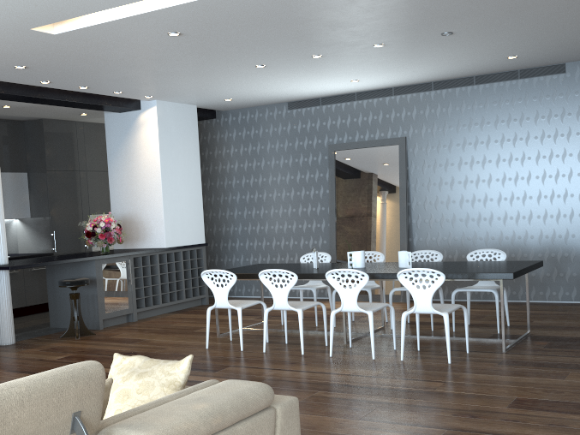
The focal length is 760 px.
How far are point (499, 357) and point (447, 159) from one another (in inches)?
169

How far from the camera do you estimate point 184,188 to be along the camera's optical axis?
36.2ft

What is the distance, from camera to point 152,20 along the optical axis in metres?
6.23

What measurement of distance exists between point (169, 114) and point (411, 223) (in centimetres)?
375

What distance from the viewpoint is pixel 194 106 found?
1132cm

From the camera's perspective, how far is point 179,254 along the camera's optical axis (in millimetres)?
10987

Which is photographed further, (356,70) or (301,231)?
(301,231)

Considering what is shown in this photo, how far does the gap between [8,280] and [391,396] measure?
5186mm

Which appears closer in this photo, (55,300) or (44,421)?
(44,421)

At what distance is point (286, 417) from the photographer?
3212 millimetres

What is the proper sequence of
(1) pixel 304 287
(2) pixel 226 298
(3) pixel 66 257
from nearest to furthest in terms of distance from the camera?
1. (2) pixel 226 298
2. (1) pixel 304 287
3. (3) pixel 66 257

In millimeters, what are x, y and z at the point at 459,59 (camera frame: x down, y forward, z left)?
(-1816, 8931, -1951)

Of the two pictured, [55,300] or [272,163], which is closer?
[55,300]

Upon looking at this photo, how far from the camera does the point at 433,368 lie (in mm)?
6342

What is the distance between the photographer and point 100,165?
12735mm

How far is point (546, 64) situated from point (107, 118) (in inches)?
237

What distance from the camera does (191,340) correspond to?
8342 millimetres

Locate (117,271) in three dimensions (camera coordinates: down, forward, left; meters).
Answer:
(0.71, 9.81, 2.24)

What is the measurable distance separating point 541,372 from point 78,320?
5.43 metres

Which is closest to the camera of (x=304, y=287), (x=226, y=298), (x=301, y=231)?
(x=226, y=298)

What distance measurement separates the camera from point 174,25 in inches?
254

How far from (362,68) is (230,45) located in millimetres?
2213

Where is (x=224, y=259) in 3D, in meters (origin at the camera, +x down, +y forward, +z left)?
(0.69, 12.33, 1.06)
